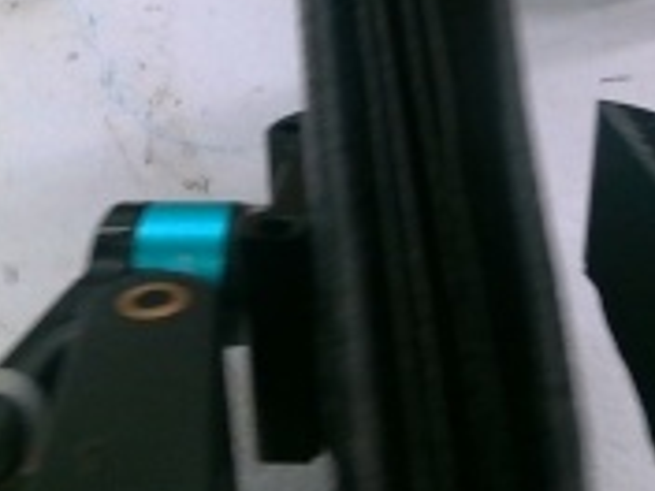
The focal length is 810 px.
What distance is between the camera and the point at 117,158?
190 mm

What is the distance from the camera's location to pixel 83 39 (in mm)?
214

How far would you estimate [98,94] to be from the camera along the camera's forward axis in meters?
0.20

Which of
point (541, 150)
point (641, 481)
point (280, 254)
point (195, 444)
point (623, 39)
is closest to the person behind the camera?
point (195, 444)

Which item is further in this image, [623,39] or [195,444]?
[623,39]

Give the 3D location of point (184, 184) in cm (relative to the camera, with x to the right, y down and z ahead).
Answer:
(-3.2, -1.4, 18.4)

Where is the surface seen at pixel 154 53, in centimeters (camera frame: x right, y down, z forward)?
(-4.4, -5.0, 21.1)

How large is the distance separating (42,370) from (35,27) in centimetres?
16.6

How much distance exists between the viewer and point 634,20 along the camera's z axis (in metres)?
0.21

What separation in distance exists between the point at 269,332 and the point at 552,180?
113 millimetres

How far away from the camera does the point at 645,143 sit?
95 mm

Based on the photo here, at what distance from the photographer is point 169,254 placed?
0.285 ft

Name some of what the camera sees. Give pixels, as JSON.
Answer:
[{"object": "wallet", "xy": [433, 277]}]

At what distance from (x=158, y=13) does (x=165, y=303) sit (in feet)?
0.54

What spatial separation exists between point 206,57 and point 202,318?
0.15 metres

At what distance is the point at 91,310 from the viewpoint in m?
0.07

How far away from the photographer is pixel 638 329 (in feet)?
0.32

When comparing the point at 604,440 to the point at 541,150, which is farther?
the point at 541,150
